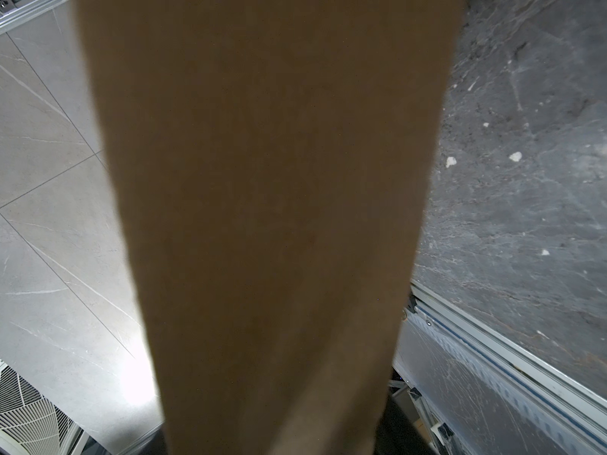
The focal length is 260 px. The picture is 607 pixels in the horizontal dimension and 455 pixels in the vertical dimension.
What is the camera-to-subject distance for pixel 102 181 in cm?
61.2

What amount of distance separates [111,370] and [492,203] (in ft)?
3.146

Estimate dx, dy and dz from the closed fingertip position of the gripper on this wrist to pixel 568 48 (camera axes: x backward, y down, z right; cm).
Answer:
(-3.1, -12.9, 12.8)

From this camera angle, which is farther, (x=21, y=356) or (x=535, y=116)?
(x=21, y=356)

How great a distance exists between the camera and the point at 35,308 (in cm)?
62.7

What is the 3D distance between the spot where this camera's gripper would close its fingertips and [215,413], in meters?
0.034

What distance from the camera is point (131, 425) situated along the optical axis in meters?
0.773

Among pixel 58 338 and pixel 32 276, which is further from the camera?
pixel 58 338

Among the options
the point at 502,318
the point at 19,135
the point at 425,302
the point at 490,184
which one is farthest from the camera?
the point at 19,135

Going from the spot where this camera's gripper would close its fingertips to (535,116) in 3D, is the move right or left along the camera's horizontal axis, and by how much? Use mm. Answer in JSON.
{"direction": "right", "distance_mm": 136}

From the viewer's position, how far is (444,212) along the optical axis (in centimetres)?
26.4

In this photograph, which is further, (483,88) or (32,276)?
(32,276)

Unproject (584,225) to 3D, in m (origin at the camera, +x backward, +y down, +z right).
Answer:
(-0.159, -0.001, 0.167)

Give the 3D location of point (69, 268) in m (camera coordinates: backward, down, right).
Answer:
(-0.630, 0.099, -0.602)

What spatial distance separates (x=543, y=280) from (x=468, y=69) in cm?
15.8

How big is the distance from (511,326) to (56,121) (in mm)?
891

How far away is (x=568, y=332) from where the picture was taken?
0.682 feet

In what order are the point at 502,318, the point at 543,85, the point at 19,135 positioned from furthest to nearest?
the point at 19,135 > the point at 502,318 > the point at 543,85

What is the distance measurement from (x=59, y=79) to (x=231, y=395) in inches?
31.27

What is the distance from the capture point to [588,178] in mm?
146

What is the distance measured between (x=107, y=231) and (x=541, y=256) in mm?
812

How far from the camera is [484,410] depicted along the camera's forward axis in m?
0.423

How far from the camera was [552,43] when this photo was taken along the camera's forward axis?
12.9 centimetres

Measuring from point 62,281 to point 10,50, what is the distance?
0.495 meters

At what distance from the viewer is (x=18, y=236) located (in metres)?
0.584

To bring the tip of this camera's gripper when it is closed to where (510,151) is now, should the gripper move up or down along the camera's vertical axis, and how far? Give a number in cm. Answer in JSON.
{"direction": "up", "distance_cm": 9.8}

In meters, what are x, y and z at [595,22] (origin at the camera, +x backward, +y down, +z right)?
(-0.115, -0.081, 0.124)
